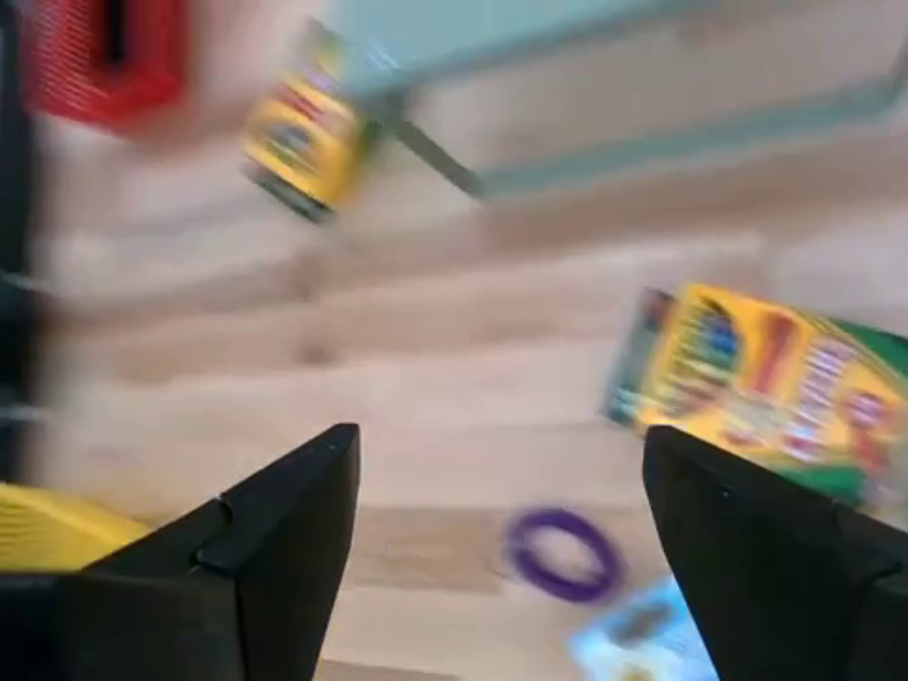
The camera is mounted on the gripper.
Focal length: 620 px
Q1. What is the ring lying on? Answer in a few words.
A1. A wooden surface

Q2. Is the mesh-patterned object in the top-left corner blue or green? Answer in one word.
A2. Red

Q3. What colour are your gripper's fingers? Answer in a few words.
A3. They are black

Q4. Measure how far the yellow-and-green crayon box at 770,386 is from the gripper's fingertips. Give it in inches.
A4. Approximately 7.7 in

